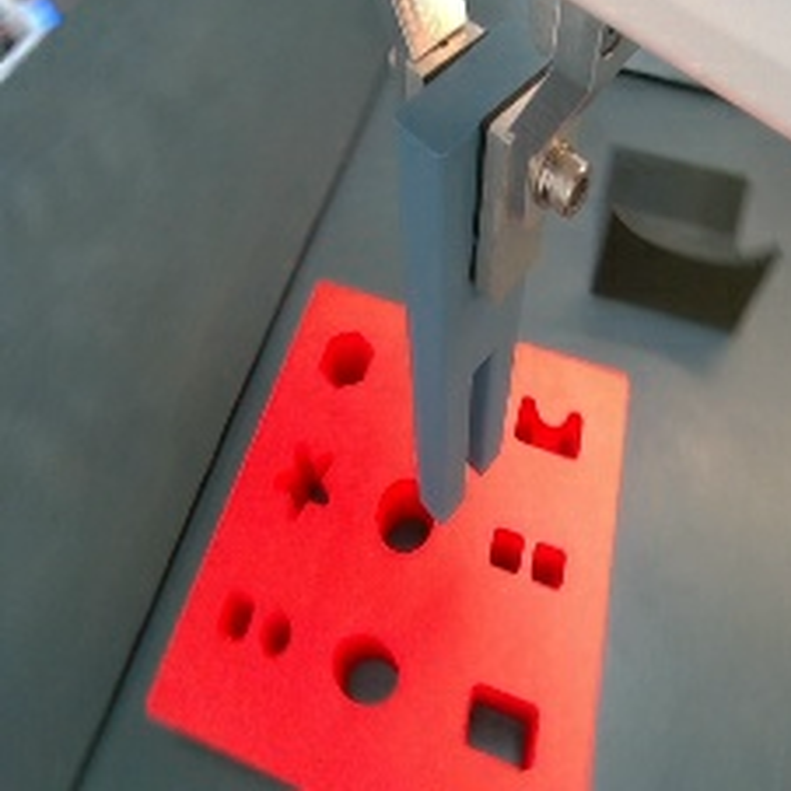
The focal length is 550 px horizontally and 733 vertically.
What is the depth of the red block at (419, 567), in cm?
31.7
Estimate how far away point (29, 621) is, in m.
0.307
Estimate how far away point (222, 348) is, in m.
0.413
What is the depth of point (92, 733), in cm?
32.1
